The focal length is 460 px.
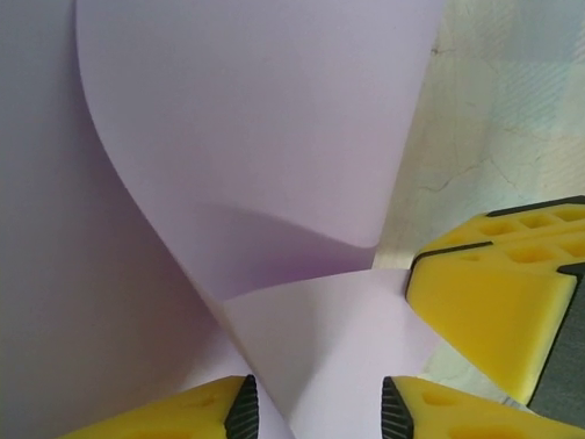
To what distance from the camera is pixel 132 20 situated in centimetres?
6.7

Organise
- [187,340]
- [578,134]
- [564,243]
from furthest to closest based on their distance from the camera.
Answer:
[578,134]
[564,243]
[187,340]

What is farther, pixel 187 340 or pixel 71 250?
pixel 187 340

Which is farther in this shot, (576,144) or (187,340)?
(576,144)

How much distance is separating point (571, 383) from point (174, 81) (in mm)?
109

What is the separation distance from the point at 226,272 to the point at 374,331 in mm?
54

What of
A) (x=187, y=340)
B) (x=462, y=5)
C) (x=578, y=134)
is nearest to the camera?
(x=187, y=340)

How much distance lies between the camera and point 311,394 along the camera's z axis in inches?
4.70

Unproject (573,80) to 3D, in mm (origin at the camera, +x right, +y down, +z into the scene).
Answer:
(186, -92, 291)

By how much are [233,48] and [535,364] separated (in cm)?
9.5

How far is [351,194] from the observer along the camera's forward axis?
124 mm

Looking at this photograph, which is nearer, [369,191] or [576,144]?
[369,191]

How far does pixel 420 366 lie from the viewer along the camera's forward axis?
0.489 ft

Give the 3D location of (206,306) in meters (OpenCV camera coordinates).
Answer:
(-0.018, 0.018, 0.095)

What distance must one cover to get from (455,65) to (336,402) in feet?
0.38

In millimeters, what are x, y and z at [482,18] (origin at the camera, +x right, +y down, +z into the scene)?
(67, -71, 157)

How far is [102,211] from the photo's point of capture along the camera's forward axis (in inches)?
2.84

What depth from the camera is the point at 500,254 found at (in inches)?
4.50

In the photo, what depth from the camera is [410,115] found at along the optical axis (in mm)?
137

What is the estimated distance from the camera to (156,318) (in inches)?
3.38

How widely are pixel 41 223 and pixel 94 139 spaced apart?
0.01 metres

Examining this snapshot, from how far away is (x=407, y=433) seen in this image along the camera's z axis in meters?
0.07

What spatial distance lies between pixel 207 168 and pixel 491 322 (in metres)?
0.08
